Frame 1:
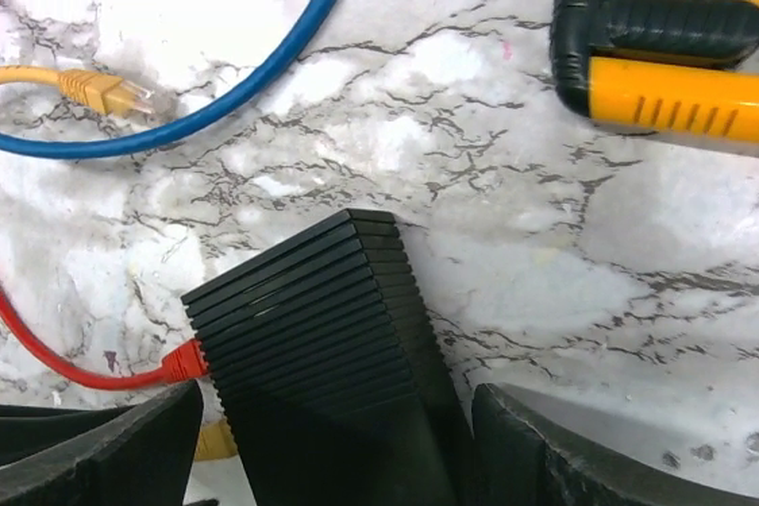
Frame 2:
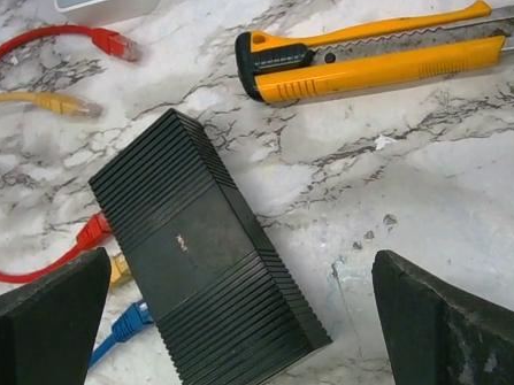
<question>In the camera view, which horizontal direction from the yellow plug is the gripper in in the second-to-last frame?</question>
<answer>right</answer>
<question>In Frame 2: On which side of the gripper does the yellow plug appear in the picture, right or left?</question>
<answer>left</answer>
